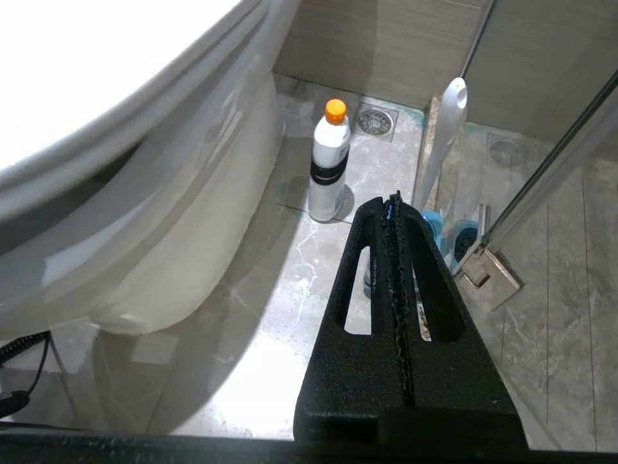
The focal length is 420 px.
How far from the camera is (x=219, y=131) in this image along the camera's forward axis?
1.452ft

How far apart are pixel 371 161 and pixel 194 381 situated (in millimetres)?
545

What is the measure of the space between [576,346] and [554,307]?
72 millimetres

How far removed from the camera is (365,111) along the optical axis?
94.5 cm

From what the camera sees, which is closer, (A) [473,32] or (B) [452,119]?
(B) [452,119]

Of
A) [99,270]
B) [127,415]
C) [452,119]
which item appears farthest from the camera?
[127,415]

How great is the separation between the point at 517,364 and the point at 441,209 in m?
0.299

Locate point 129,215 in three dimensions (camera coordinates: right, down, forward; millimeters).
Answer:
(-149, -14, 359)

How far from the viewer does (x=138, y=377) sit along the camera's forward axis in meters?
0.674

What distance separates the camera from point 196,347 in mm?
695

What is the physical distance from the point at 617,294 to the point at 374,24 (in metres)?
0.694

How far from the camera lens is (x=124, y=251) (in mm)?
381

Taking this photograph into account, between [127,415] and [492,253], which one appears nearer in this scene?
[492,253]

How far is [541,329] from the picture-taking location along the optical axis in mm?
682

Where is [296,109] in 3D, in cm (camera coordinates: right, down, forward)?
(-2.7, -27.4, 93.6)

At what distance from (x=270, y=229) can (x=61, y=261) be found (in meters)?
0.481

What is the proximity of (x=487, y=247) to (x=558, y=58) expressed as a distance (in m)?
0.533

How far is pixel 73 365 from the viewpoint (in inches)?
26.98

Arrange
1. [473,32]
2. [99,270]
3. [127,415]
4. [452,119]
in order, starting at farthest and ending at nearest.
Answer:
[473,32], [127,415], [452,119], [99,270]

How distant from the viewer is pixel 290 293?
743 millimetres

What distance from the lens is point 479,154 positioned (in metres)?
0.884

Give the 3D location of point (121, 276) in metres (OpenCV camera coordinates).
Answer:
(-0.184, 0.044, 0.428)

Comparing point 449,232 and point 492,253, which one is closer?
point 492,253
